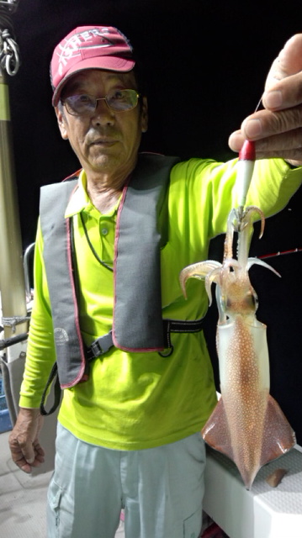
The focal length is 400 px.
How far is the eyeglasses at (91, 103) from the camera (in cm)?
80.0
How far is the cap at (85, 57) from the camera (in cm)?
79.5
